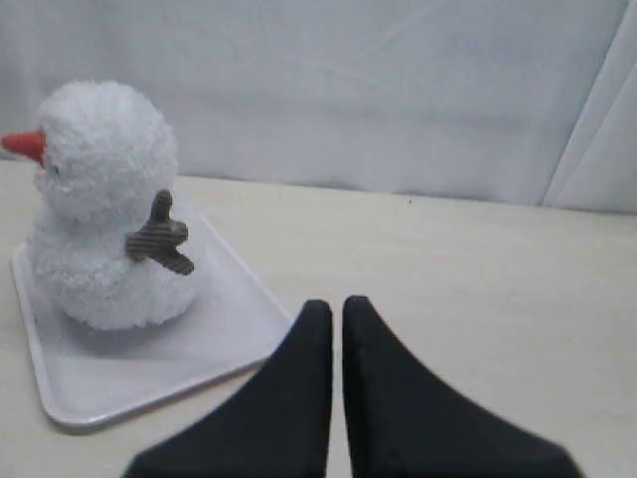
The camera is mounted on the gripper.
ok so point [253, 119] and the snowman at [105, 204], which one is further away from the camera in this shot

Point [253, 119] is the farther one.

